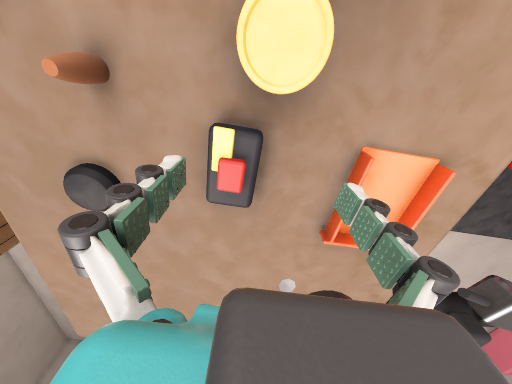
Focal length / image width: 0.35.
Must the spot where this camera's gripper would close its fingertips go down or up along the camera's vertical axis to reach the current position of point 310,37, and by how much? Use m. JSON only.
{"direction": "up", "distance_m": 0.108}

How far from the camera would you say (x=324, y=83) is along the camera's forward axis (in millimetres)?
205

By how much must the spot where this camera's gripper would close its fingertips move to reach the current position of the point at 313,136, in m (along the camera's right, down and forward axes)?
(0.062, -0.059, 0.083)

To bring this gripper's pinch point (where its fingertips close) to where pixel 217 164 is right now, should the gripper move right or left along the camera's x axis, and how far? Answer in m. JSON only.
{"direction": "left", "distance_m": 0.049}

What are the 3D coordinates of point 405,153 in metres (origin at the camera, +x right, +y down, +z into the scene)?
(0.181, -0.047, 0.239)

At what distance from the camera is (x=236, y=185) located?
8.81 inches

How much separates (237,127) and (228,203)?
9.4cm

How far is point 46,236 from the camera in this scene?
0.323m

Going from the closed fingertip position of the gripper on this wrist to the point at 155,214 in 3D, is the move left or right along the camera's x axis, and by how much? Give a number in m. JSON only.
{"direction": "left", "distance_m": 0.061}

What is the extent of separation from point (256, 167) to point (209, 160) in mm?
54

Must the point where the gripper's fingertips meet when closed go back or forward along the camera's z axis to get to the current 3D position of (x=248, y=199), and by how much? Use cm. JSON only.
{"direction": "forward", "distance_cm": 9.9}

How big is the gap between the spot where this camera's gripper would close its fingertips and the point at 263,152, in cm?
10.3

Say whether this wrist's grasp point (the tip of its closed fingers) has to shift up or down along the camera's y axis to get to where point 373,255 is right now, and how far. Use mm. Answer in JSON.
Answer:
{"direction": "down", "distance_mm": 41}

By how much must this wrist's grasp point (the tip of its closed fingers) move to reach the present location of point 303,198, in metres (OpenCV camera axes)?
(0.061, 0.016, 0.128)

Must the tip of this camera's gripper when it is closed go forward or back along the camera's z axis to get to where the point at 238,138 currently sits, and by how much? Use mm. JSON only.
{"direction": "forward", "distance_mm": 59}

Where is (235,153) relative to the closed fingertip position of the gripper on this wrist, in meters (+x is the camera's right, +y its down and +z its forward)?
(-0.029, -0.035, 0.067)

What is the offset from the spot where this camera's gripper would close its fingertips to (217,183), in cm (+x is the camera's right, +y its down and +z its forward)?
(-5.0, -0.3, 7.5)

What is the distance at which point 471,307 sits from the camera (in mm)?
629

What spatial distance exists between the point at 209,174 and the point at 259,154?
6.3cm

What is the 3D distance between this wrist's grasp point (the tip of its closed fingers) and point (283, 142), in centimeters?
10.6
